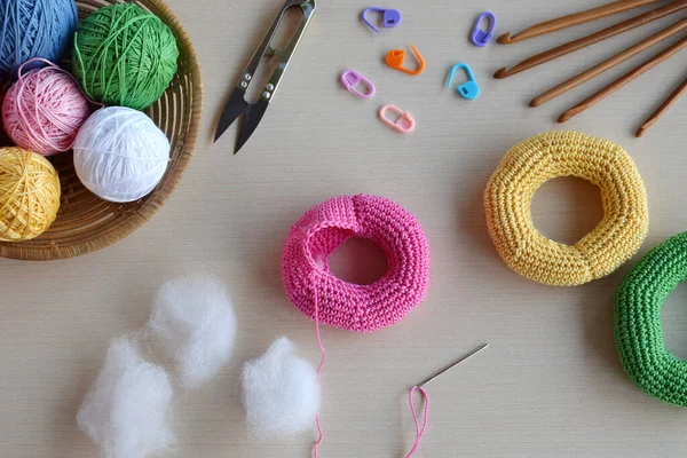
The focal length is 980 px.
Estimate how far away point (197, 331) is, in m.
0.524
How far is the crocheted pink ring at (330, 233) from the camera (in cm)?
51.5
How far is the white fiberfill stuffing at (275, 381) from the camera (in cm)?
51.4
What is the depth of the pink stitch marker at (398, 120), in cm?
54.3
